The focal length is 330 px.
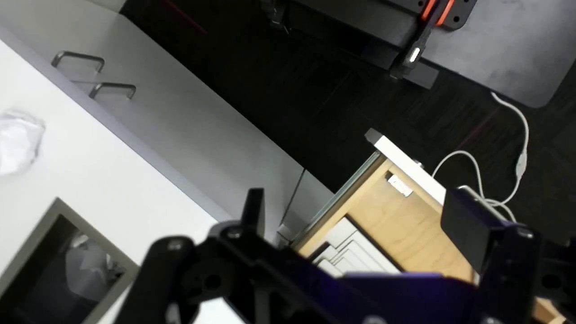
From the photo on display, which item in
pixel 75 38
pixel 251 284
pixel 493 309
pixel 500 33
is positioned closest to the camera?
pixel 493 309

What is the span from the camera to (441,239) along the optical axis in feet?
1.865

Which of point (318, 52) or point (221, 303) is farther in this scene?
point (318, 52)

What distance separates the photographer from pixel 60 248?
512mm

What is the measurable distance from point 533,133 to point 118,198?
4.218 feet

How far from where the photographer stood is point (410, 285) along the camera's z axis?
0.091m

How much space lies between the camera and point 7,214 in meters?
0.492

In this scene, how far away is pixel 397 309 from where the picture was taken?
81 millimetres

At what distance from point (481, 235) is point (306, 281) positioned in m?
0.083

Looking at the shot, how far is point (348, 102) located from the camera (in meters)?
1.206

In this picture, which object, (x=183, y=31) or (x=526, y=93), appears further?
(x=183, y=31)

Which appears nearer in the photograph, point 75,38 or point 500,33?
point 500,33

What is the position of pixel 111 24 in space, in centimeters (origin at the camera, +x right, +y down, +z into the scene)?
(-52.5, -40.8, 98.7)

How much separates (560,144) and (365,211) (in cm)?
98.0

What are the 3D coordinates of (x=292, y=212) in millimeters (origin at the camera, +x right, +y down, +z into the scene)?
(9, 114, 753)

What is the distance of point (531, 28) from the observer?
0.433 m

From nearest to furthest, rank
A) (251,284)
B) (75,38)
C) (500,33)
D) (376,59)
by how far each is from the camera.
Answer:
(251,284) < (500,33) < (75,38) < (376,59)

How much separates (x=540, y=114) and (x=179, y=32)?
131.0 cm

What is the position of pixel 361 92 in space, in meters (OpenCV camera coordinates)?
(0.265, -0.252, 1.194)

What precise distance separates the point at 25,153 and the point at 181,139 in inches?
9.68

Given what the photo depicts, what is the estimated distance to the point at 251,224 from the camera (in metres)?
0.124

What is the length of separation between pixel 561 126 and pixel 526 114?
0.122 metres

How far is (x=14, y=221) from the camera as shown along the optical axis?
1.617 ft
